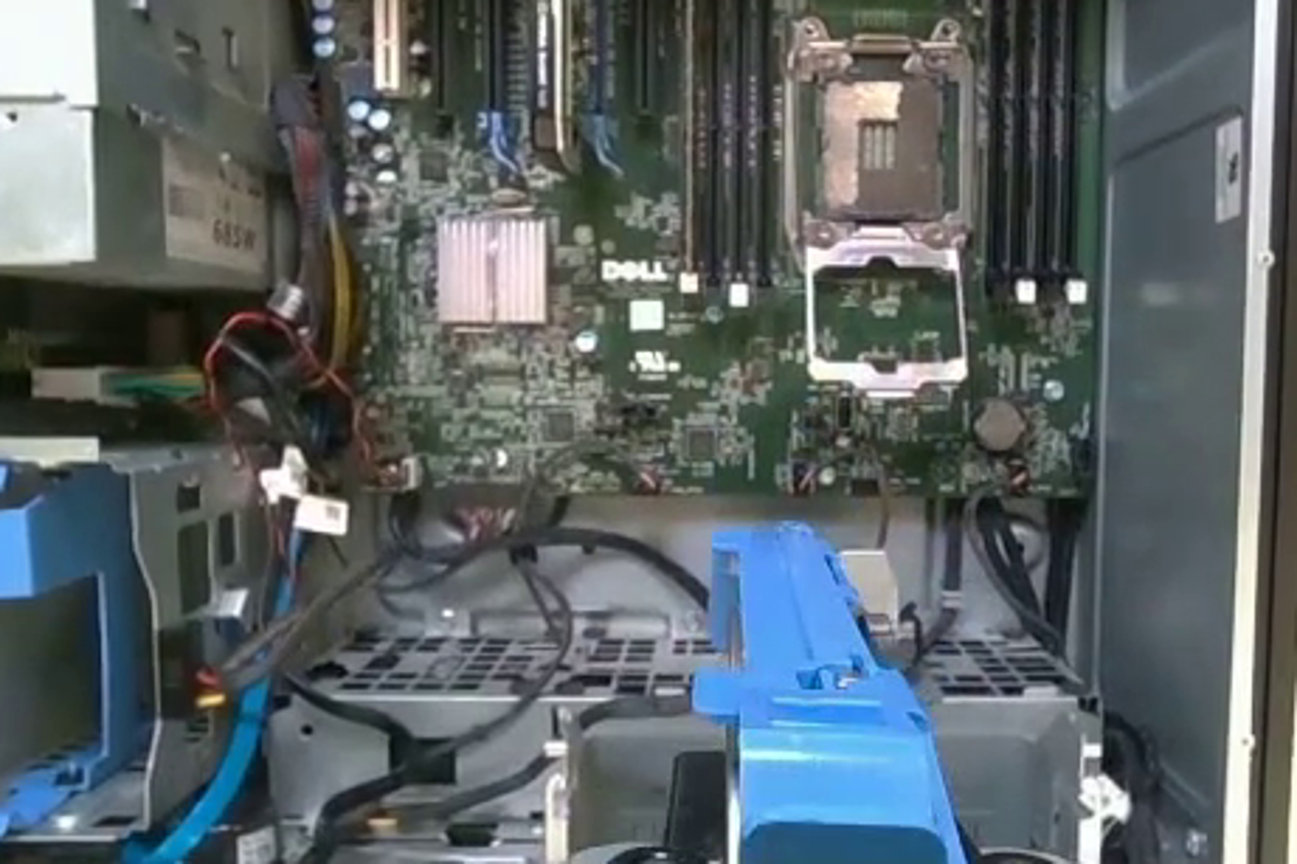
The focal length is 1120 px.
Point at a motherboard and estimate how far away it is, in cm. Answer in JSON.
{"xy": [716, 74], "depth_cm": 45.6}
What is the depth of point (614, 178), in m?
0.462
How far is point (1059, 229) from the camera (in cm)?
46.2
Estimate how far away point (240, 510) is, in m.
0.407
